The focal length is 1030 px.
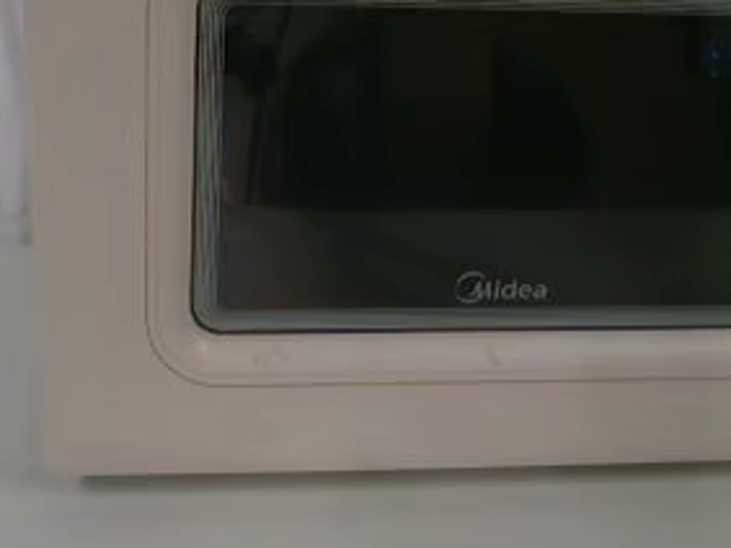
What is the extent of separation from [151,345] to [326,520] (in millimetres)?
97

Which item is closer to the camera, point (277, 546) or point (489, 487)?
point (277, 546)

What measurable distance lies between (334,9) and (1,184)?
15.58 inches

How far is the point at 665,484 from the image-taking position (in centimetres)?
42.5

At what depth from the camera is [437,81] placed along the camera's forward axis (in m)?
0.340

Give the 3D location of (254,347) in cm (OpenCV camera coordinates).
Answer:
(-4.0, 2.6, 36.1)

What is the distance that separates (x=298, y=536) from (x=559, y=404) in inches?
4.30

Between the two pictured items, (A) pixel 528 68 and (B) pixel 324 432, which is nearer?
(A) pixel 528 68

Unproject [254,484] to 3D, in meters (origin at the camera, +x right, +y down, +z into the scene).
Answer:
(-0.044, 0.082, 0.401)

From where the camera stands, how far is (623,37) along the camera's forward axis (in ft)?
1.140

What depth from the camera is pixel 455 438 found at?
0.394 meters

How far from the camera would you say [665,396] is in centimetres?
40.5

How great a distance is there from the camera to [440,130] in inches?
13.68

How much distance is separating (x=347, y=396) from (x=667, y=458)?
0.134 m

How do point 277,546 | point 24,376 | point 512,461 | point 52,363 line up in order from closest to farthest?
point 52,363
point 277,546
point 512,461
point 24,376

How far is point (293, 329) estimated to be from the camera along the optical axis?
36.6 centimetres

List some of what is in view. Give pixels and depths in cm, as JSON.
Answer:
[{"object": "door", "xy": [528, 153], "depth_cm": 35.9}]

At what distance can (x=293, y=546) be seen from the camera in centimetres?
37.1
